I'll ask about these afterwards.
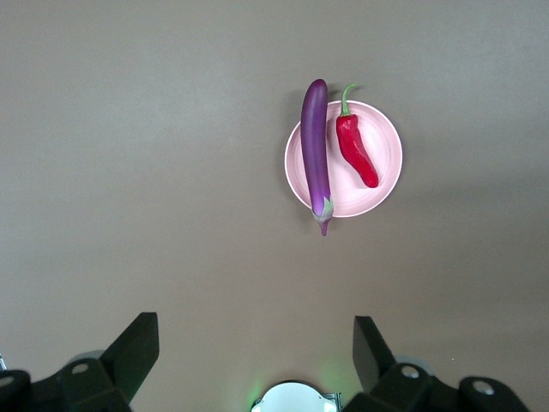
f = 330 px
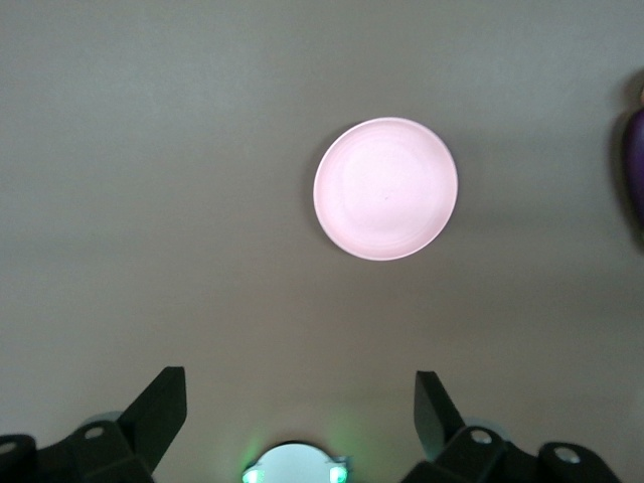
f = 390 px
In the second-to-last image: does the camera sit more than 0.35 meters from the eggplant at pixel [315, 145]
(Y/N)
Y
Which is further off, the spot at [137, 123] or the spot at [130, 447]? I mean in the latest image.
It would be the spot at [137, 123].
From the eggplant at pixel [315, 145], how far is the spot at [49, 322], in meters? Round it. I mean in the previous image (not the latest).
My estimate is 0.68 meters.
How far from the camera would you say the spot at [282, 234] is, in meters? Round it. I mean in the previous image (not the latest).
Approximately 0.64 meters.
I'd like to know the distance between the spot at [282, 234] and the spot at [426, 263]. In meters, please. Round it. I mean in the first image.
Roughly 0.28 meters.
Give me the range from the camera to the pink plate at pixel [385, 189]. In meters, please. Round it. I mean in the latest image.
Close to 0.56 meters.
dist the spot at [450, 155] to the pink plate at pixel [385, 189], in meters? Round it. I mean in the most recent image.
About 0.10 meters apart.
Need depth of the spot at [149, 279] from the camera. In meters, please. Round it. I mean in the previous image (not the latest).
I'd estimate 0.68 meters.
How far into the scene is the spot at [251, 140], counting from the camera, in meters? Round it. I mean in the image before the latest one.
0.59 meters from the camera.
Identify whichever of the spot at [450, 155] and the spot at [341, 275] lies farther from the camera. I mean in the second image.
The spot at [341, 275], by depth.
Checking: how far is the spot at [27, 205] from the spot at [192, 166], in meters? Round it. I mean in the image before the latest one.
Looks like 0.35 meters.
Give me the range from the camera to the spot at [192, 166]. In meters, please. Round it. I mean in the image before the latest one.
Close to 0.61 meters.
